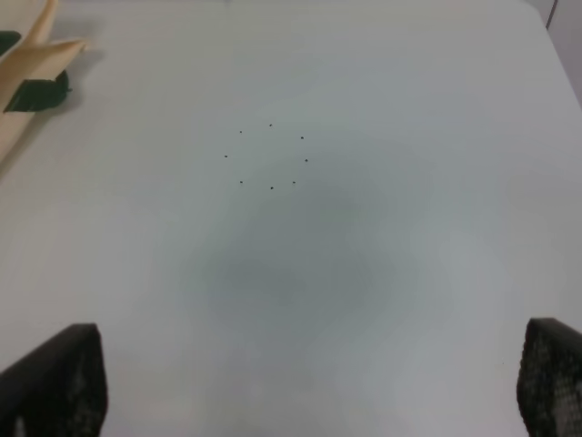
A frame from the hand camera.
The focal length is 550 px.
the spot at x=471, y=29 camera depth: 66.6 cm.
the spot at x=223, y=203 camera depth: 48.7 cm.
distant one of the spot at x=543, y=182, the spot at x=330, y=332: The spot at x=543, y=182.
depth to the spot at x=433, y=209: 48.2 cm.
measured distance the spot at x=223, y=203 to the spot at x=543, y=182: 28.8 cm.
the spot at x=185, y=421 depth value: 36.4 cm.
measured depth of the spot at x=244, y=30: 66.1 cm.
